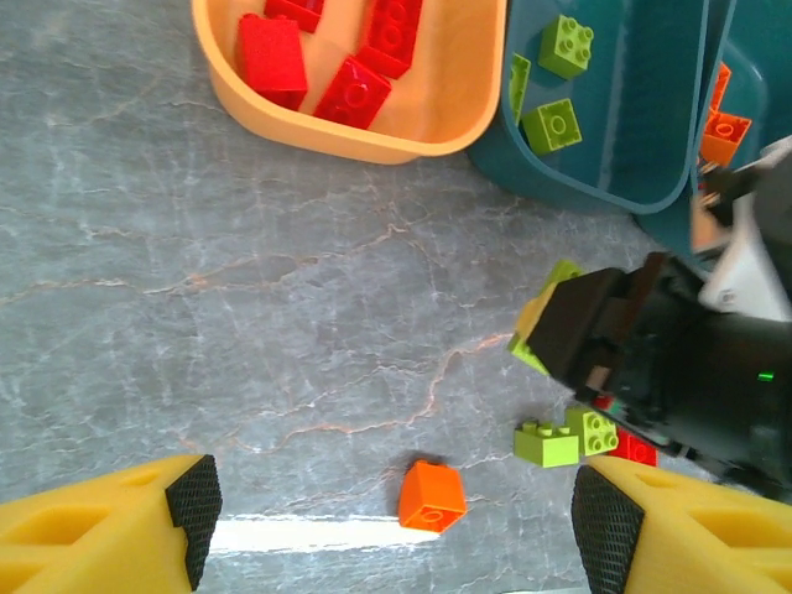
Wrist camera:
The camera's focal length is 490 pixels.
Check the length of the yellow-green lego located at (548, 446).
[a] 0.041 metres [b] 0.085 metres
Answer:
[a] 0.041 metres
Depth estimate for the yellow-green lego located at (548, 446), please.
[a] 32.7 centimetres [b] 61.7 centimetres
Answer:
[a] 32.7 centimetres
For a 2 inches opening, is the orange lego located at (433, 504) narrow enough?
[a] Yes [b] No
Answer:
[a] Yes
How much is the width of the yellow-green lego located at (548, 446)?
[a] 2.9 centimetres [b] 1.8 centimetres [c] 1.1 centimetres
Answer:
[a] 2.9 centimetres
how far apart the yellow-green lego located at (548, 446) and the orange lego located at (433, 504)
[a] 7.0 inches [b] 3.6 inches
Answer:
[b] 3.6 inches
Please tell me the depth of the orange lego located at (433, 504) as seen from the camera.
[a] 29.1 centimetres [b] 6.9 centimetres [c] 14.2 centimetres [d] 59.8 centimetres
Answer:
[a] 29.1 centimetres
